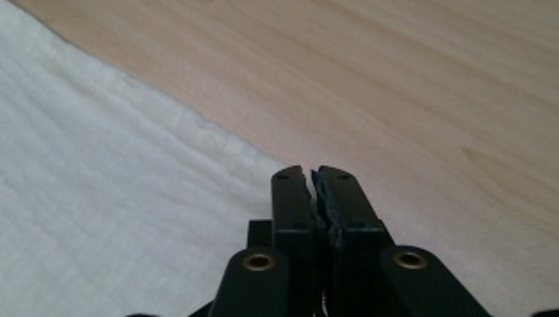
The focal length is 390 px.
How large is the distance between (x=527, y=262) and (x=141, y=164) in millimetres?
157

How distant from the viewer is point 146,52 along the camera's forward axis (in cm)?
19.9

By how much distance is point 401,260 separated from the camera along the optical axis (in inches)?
2.74

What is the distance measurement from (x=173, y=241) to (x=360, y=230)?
0.09 meters

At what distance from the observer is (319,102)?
7.13 inches

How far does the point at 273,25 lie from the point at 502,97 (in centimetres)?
11.8

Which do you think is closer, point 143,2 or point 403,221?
point 403,221

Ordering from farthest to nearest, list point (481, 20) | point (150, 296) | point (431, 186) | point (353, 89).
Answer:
point (481, 20)
point (353, 89)
point (431, 186)
point (150, 296)

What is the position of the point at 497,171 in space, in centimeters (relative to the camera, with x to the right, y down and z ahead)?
(9.1, 0.6, 16.2)

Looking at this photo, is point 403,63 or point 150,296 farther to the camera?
point 403,63

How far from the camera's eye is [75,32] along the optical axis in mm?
207

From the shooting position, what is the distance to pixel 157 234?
0.15 metres

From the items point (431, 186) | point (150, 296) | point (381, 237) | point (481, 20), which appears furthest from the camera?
point (481, 20)

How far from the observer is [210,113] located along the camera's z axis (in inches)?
7.03

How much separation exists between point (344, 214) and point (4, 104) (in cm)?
18.1

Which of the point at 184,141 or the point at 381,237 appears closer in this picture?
the point at 381,237

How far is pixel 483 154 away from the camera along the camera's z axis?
166 mm

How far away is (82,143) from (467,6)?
0.686ft

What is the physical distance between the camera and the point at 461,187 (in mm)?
158

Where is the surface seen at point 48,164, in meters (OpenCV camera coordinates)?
(-0.099, 0.003, 0.165)

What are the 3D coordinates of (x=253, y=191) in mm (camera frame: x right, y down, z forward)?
(-11, 14, 158)

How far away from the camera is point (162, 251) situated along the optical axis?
0.475ft

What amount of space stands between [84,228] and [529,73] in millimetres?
213
